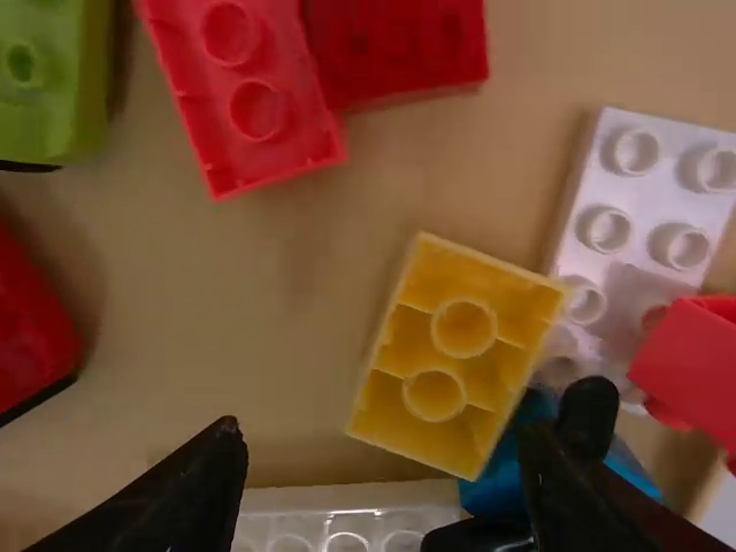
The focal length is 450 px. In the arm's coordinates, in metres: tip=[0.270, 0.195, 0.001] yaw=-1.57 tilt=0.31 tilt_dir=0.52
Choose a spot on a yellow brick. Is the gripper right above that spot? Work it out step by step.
Yellow brick: pixel (462, 329)
Going straight down, the gripper lands at: (385, 426)
Error right in the image ≈ 0.017 m
Error up in the image ≈ 0.023 m
Image right, in the arm's axes = (cos(yaw), sin(yaw)) = (cos(-1.57), sin(-1.57)) = (0.001, -1.000)
Image up, in the arm's axes = (-sin(yaw), cos(yaw)) = (1.000, 0.001)
Move = error right * image right + error up * image up = 0.017 * (0.001, -1.000) + 0.023 * (1.000, 0.001) = (0.023, -0.017) m
Target = tip + move = (0.270, 0.195) + (0.023, -0.017) = (0.293, 0.178) m
Distance to move = sqrt(0.023^2 + (-0.017)^2) = 0.029 m
Lined up (within 0.02 m)? 0.029 >= 0.02, so no
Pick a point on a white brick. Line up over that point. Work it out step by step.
White brick: pixel (633, 206)
Going straight down, the gripper lands at: (385, 426)
Error right in the image ≈ 0.052 m
Error up in the image ≈ 0.049 m
Image right, in the arm's axes = (cos(yaw), sin(yaw)) = (cos(-1.57), sin(-1.57)) = (0.001, -1.000)
Image up, in the arm's axes = (-sin(yaw), cos(yaw)) = (1.000, 0.001)
Move = error right * image right + error up * image up = 0.052 * (0.001, -1.000) + 0.049 * (1.000, 0.001) = (0.049, -0.052) m
Target = tip + move = (0.270, 0.195) + (0.049, -0.052) = (0.319, 0.143) m
Distance to move = sqrt(0.049^2 + (-0.052)^2) = 0.071 m
Lined up before moving (within 0.02 m)? 0.071 >= 0.02, so no
